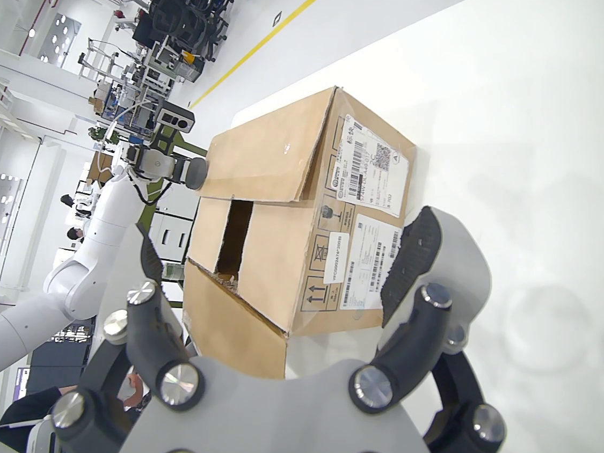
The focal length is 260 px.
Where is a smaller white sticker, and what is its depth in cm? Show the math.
Location: (336, 255)
Opposite edges: (333, 282), (339, 232)
Apparent span = √((339 − 333)² + (282 − 232)²) = 50 px
Physical span ≈ 4.9 cm
Depth = focal length × physical span ÷ apparent span = 260 × 4.9 ÷ 50 = 25.5 cm
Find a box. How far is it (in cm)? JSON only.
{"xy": [298, 226], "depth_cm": 23.7}
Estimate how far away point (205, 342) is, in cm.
35.3
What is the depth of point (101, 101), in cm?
476.2
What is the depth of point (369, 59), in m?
0.428
